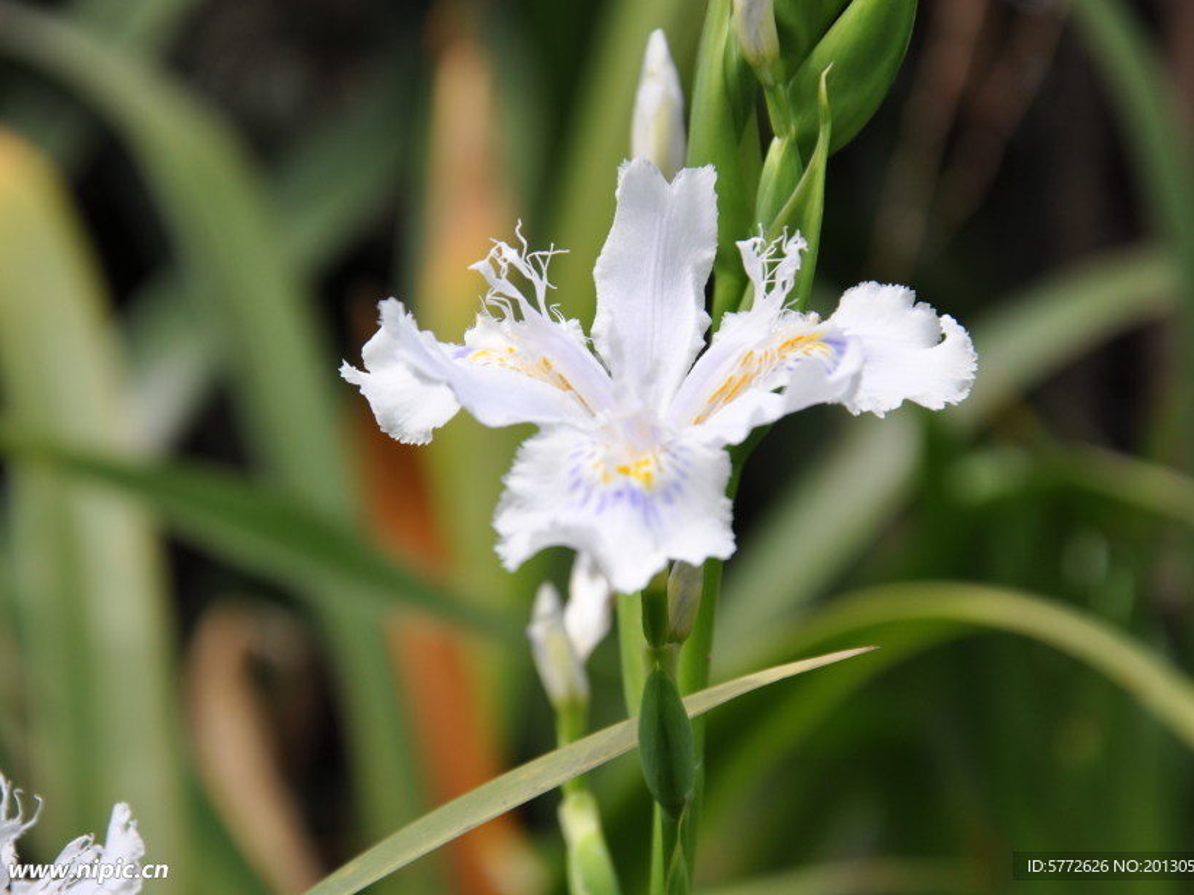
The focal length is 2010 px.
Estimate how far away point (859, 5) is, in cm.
18.2
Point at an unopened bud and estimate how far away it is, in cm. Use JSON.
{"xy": [659, 109], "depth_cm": 20.6}
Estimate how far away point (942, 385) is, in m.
0.173
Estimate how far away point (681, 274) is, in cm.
18.1
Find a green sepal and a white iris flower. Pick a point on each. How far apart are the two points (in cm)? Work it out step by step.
Green sepal: at (666, 744), depth ≈ 16.9 cm
White iris flower: at (649, 379), depth ≈ 17.8 cm
Gap across the image ≈ 3.1 cm
Depth gap = 17.8 - 16.9 = 0.9 cm
Distance = √(gap across the image² + depth gap²) = √(3.1² + 0.9²) = 3.2 cm
